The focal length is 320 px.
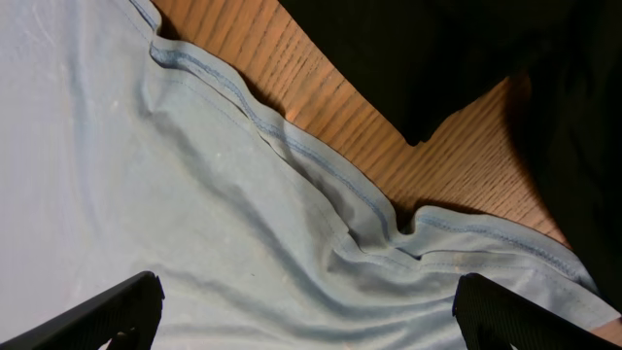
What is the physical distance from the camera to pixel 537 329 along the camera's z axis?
0.06 m

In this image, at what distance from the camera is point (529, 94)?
0.18 meters

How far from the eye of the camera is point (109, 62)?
0.22 metres

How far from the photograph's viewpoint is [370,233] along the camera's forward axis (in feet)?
0.72

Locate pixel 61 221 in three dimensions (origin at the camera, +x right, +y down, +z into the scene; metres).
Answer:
(-0.218, 0.042, 0.276)

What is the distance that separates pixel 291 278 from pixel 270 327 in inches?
2.12

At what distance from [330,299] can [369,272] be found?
40 millimetres

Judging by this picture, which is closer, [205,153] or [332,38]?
[332,38]

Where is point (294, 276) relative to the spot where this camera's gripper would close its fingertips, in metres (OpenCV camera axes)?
(-0.010, 0.044, 0.148)

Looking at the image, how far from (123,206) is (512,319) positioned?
272 mm

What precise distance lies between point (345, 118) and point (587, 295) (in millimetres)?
193

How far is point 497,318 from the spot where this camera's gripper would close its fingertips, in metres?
0.05

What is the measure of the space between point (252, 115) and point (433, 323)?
198 mm

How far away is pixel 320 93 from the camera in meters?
0.20

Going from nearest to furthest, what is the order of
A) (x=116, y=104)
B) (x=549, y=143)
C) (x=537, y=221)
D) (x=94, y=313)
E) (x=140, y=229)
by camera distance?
1. (x=94, y=313)
2. (x=549, y=143)
3. (x=537, y=221)
4. (x=116, y=104)
5. (x=140, y=229)

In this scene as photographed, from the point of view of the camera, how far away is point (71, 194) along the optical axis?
26.4 centimetres

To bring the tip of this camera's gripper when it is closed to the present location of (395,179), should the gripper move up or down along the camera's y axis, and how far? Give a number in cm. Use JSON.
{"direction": "up", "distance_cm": 3.1}

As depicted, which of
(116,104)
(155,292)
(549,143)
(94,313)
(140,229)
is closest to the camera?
(94,313)

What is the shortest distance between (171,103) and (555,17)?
0.725 feet

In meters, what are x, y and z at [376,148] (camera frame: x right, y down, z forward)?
(0.044, -0.016, 0.202)

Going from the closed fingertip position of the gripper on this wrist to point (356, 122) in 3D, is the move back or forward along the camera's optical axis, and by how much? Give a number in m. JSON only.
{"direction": "forward", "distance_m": 0.105}

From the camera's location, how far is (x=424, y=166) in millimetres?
199

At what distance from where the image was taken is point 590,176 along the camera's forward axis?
170mm

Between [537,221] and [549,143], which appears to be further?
[537,221]

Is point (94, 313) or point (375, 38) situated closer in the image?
point (94, 313)

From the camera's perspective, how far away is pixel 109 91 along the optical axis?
22.6cm

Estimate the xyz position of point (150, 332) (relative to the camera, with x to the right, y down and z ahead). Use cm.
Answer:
(-4.5, 4.5, 8.9)
